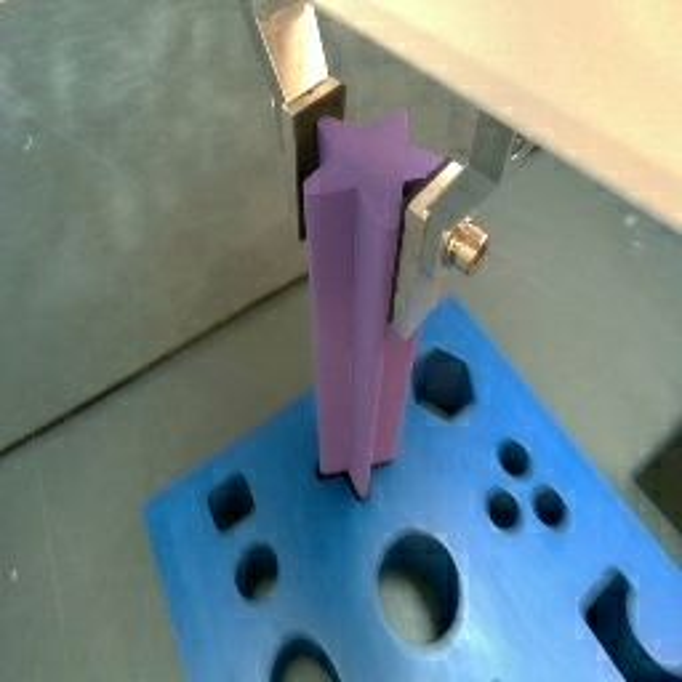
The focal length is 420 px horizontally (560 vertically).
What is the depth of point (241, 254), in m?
0.35
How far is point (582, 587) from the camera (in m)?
0.21
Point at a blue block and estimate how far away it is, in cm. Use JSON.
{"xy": [534, 568], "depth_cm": 21.4}
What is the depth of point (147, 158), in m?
0.31
